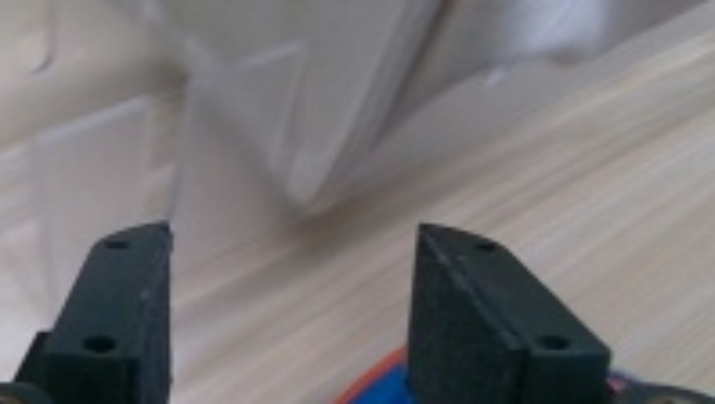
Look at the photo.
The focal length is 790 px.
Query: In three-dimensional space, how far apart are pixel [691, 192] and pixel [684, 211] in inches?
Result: 0.4 in
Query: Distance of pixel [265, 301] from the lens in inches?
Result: 8.2 in
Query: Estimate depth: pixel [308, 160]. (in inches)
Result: 7.4 in
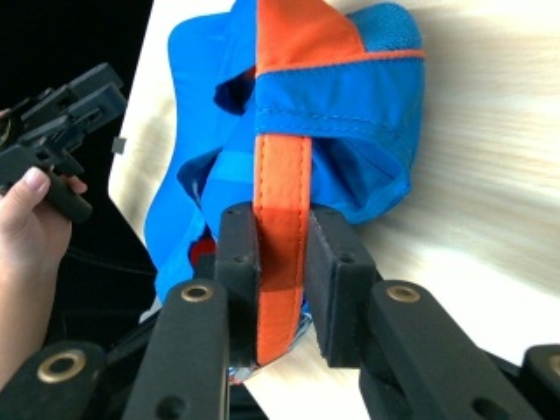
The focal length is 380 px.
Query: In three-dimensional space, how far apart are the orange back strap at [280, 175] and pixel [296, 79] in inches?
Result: 1.0 in
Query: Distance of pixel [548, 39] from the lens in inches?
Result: 4.8 in
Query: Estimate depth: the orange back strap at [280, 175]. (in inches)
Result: 3.8 in
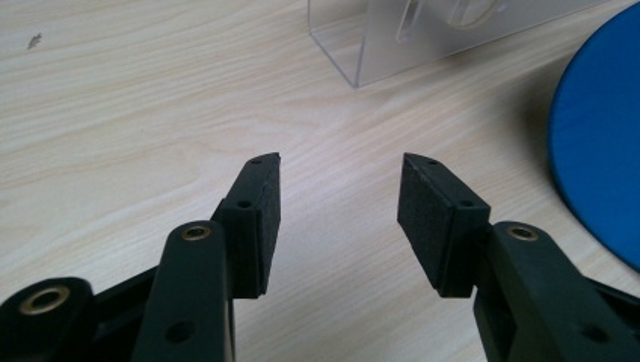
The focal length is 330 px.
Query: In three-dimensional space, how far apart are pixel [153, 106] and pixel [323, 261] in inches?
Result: 5.3 in
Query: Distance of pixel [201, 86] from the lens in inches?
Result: 7.9 in
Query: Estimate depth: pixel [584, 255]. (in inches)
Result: 6.1 in
